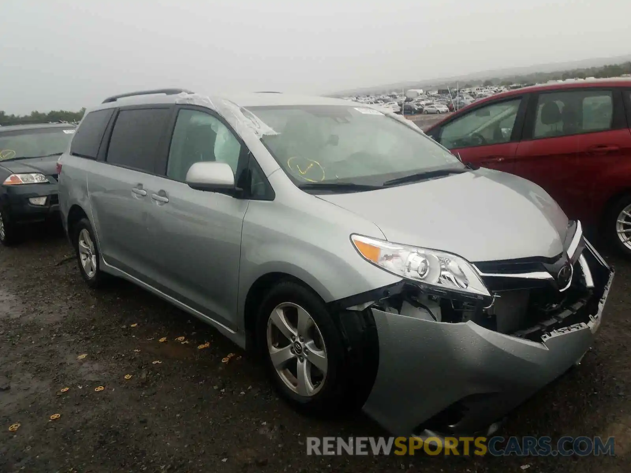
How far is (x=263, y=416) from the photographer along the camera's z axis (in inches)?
108

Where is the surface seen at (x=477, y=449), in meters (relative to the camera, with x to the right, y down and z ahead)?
(0.76, 1.00, 2.38)

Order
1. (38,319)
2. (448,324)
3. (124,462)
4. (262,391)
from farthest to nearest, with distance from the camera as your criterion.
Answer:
1. (38,319)
2. (262,391)
3. (124,462)
4. (448,324)

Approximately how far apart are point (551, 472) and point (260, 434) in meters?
1.35

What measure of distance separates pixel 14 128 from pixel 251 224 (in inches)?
265

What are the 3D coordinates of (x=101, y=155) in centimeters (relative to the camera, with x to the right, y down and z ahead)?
(-180, -68, 431)

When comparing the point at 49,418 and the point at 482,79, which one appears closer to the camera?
the point at 49,418

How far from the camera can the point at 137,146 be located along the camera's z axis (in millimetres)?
3852

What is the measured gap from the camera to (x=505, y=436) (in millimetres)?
2459

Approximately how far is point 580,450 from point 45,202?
6.57m

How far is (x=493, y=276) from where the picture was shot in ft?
7.09

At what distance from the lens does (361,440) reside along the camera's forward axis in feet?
8.18

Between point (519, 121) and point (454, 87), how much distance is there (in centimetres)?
624

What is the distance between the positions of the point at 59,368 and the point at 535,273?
9.90 ft

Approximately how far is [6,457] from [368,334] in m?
1.91

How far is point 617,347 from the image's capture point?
10.4 feet

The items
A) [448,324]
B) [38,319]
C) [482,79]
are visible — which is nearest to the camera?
[448,324]

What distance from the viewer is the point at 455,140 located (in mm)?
5625

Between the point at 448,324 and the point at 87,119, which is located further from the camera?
the point at 87,119

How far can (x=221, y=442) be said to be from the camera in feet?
8.30

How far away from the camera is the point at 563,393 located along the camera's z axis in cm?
274

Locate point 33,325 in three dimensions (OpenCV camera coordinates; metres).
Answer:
(-2.31, 0.73, 4.19)

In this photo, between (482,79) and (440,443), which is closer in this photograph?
(440,443)
